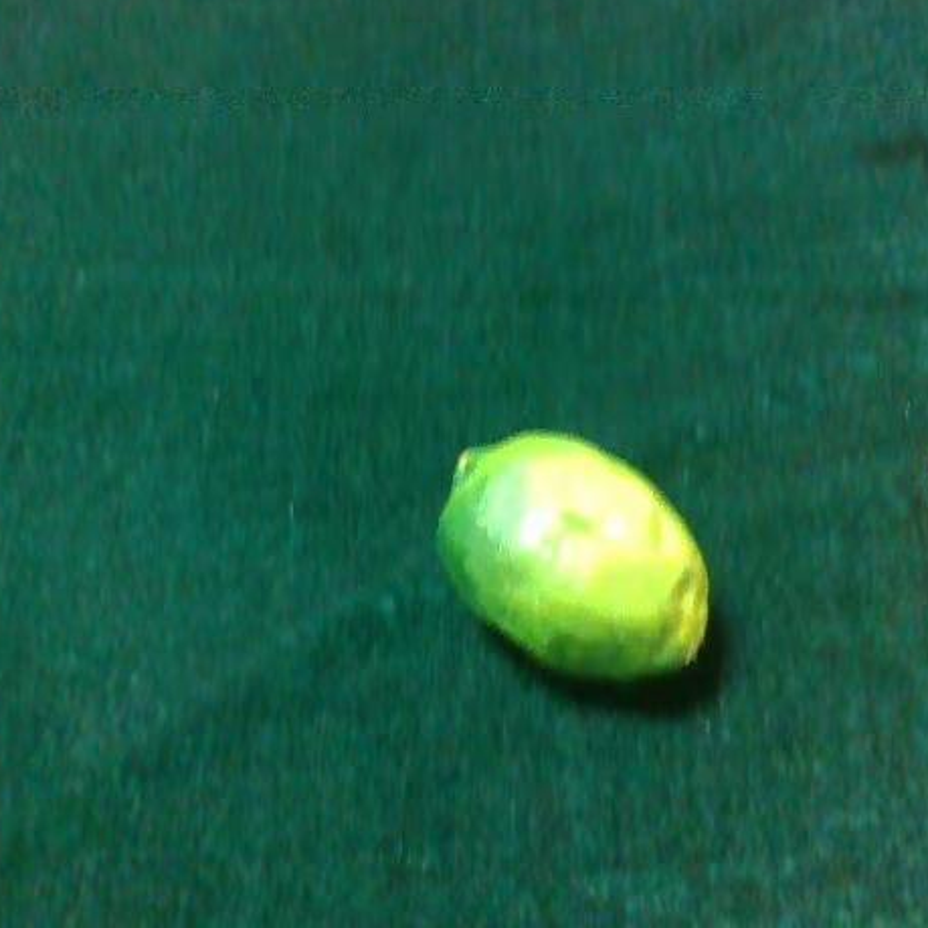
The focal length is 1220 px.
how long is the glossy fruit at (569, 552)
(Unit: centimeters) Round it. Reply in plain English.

Around 9 cm long.

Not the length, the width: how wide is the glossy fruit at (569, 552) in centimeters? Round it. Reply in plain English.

The glossy fruit at (569, 552): about 6 cm.

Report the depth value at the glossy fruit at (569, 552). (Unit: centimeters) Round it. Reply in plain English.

Close to 34 cm.

